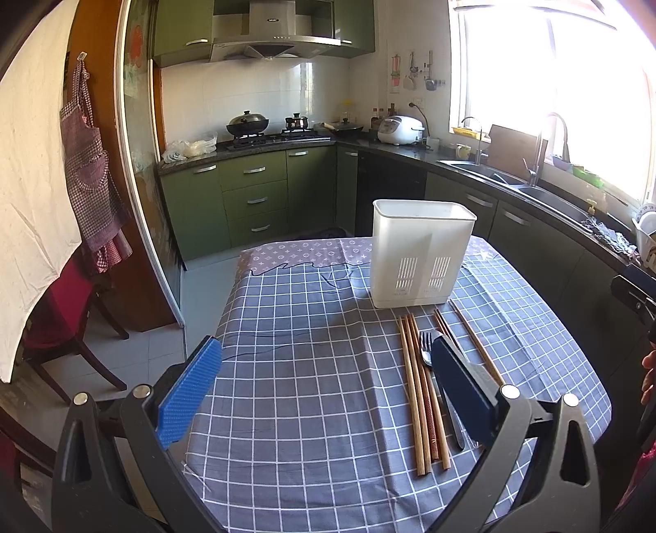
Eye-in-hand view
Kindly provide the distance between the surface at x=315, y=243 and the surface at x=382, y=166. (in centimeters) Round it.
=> 102 cm
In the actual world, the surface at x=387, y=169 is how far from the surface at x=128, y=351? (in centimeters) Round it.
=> 183 cm
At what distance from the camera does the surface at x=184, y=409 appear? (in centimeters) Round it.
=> 7 cm
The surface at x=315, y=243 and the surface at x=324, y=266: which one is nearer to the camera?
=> the surface at x=324, y=266
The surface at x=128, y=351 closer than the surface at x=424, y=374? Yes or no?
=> no
